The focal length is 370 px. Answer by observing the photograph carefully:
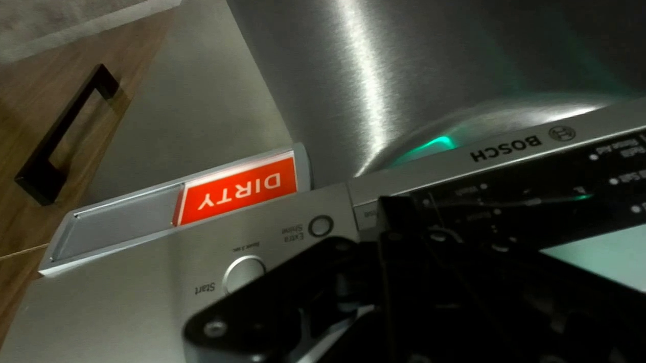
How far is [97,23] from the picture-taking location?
0.794 meters

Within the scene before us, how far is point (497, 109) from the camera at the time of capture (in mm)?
238

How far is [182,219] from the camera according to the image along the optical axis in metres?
0.231

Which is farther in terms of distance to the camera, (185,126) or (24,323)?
(185,126)

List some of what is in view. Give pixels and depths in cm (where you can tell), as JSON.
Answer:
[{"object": "round Start button", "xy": [244, 274]}, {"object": "red DIRTY sign", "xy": [238, 191], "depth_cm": 23.7}, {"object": "smaller Extra Shine button", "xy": [320, 226], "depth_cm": 19.0}, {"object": "dark display panel", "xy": [553, 197], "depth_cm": 16.9}]

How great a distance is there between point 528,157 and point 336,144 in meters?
0.118

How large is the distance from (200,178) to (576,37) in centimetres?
28.7

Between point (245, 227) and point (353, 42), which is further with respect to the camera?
point (353, 42)

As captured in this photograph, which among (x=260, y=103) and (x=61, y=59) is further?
(x=61, y=59)

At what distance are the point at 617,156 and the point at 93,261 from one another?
0.932ft

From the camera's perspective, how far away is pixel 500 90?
0.825 ft

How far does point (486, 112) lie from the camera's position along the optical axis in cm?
23.9

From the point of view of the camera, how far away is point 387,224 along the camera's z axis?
142 mm

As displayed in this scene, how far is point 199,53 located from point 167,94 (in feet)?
0.288

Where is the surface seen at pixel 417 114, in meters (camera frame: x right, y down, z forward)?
(0.064, -0.046, 0.256)

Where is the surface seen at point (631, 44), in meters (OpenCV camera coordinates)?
(0.206, -0.091, 0.249)

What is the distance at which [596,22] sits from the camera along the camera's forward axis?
0.279 metres

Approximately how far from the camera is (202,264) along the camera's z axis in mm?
196
